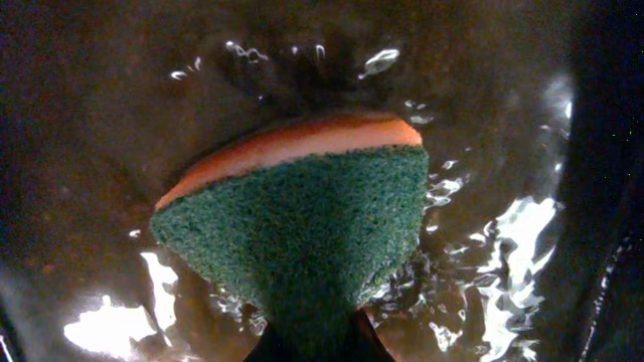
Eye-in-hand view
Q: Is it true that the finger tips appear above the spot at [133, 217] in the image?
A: no
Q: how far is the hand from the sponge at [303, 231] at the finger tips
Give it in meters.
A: 0.031 m
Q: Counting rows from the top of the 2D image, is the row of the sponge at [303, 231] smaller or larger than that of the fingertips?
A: smaller
